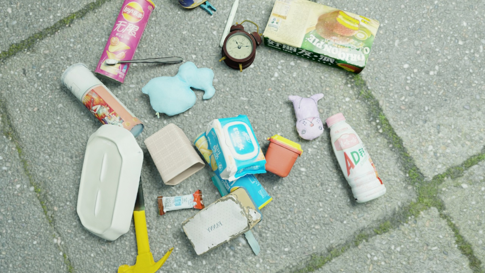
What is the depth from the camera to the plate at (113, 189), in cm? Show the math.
Edge pixels: (119, 126), (100, 237)
Physical size across the line of sight ≈ 25.1 cm
Apparent size = √((119 - 100)² + (237 - 126)²) = 113 px
Focal length ≈ 350 px
Depth = focal length × physical size / apparent size = 350 × 25.1 / 113 = 77.7 cm
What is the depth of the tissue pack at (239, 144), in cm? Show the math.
Edge pixels: (217, 118), (236, 179)
Physical size across the line of sight ≈ 13.4 cm
Apparent size = √((236 - 217)² + (179 - 118)²) = 64 px
Depth = focal length × physical size / apparent size = 350 × 13.4 / 64 = 73.3 cm
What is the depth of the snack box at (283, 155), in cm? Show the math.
Edge pixels: (267, 139), (301, 154)
Physical size across the line of sight ≈ 8.2 cm
Apparent size = √((301 - 267)² + (154 - 139)²) = 37 px
Depth = focal length × physical size / apparent size = 350 × 8.2 / 37 = 77.6 cm
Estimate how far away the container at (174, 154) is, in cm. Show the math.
Edge pixels: (157, 131), (187, 177)
Physical size across the line of sight ≈ 12.5 cm
Apparent size = √((187 - 157)² + (177 - 131)²) = 55 px
Depth = focal length × physical size / apparent size = 350 × 12.5 / 55 = 79.5 cm
